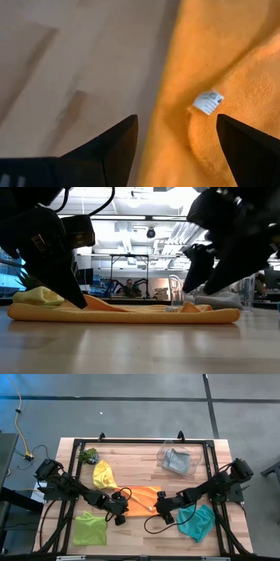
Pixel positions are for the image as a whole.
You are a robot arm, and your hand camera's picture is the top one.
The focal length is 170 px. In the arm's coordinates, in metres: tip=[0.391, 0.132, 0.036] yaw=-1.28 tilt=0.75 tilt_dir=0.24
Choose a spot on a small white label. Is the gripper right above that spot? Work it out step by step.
Small white label: at (207, 103)
Going straight down, the gripper lands at: (172, 131)
Gap right in the picture: about 0.029 m
Gap up in the picture: about 0.023 m
Picture right, in the arm's axes = (cos(yaw), sin(yaw)) = (cos(-1.28), sin(-1.28)) = (0.287, -0.958)
Picture up, in the arm's axes = (-sin(yaw), cos(yaw)) = (0.958, 0.287)
Move = gap right * picture right + gap up * picture up = 0.029 * (0.287, -0.958) + 0.023 * (0.958, 0.287) = (0.030, -0.021) m
New position = tip + move = (0.391, 0.132) + (0.030, -0.021) = (0.421, 0.111) m
Distance to move = sqrt(0.030^2 + (-0.021)^2) = 0.037 m
Lined up (within 0.02 m)? 0.037 >= 0.02, so no
